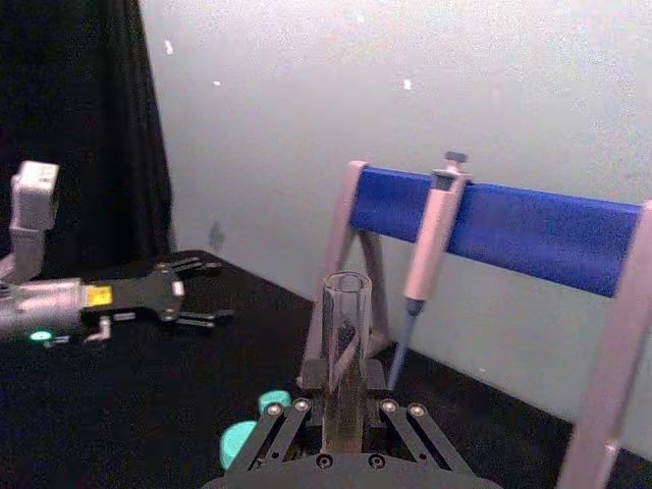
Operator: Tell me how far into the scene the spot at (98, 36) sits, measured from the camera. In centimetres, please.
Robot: 89.2 cm
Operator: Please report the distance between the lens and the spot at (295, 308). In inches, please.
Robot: 27.5 in
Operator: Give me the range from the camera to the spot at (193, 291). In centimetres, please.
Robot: 75.0 cm
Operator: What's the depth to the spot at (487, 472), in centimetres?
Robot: 38.2 cm
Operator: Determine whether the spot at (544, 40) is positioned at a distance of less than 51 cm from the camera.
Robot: Yes
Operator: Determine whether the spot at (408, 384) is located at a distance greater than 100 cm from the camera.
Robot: No
